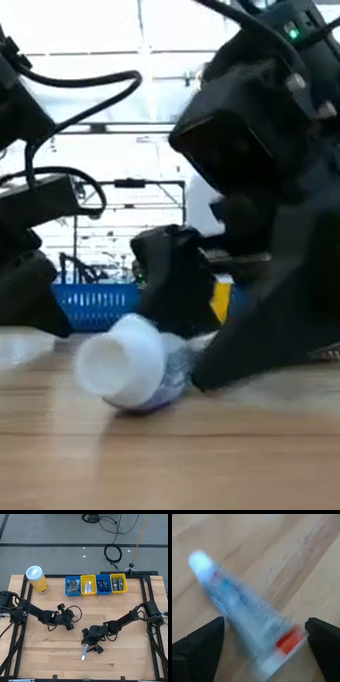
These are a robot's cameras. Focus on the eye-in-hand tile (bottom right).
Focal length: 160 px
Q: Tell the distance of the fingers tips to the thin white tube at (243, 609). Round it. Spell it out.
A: two centimetres
